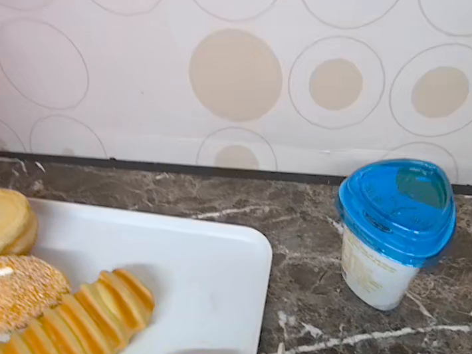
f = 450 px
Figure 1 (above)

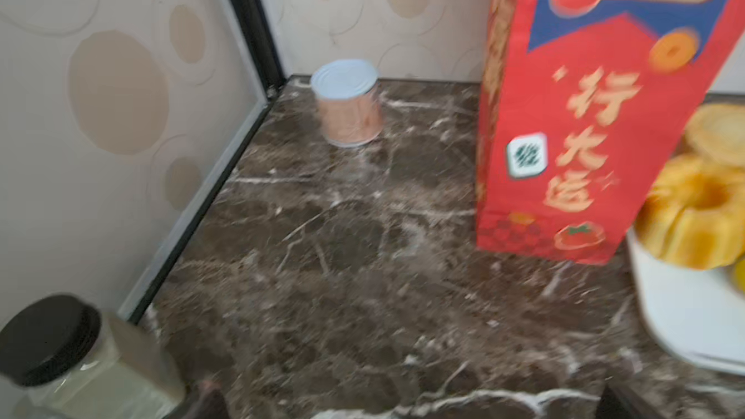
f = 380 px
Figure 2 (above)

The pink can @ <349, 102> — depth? approximately 15.6 inches
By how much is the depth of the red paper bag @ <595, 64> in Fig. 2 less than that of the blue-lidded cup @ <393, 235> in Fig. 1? 5.3 inches
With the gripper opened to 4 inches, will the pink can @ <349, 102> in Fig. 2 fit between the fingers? yep
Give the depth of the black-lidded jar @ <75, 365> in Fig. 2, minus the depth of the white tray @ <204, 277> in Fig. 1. -9.7 inches
